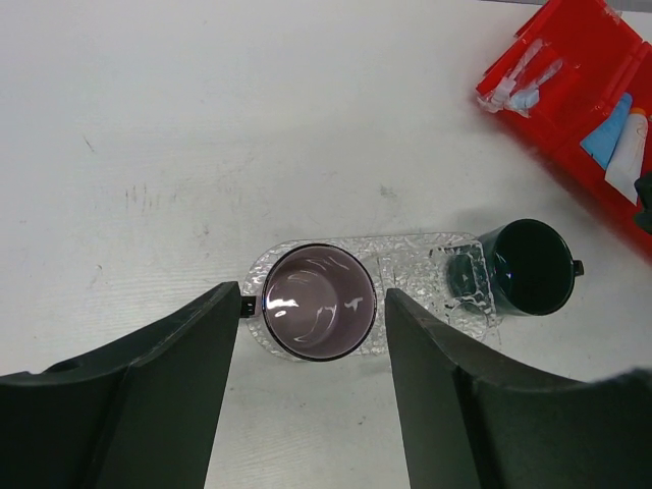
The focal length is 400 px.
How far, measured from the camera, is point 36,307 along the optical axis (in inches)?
12.94

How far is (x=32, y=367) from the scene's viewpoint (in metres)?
0.32

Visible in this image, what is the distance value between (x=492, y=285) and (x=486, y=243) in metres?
0.04

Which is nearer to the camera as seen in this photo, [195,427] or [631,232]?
[195,427]

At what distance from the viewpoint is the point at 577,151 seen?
0.46 meters

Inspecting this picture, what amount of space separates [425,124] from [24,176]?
0.41 m

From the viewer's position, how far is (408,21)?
0.49 m

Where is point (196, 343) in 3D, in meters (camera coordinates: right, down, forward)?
(-0.033, 0.024, 0.102)

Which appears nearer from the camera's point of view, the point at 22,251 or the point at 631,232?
the point at 22,251

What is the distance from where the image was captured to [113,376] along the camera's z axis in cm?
6.5

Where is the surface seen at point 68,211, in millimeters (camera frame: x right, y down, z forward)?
(-225, -33, 350)

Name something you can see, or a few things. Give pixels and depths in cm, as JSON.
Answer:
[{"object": "toothbrushes", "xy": [525, 99], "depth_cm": 43.0}]

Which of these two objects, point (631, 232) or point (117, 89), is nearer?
point (117, 89)

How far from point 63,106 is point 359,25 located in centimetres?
33.0

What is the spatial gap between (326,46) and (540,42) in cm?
29.8

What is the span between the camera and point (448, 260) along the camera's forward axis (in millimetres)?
428

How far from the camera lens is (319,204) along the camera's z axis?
41.3 cm

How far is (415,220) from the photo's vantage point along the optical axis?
438mm
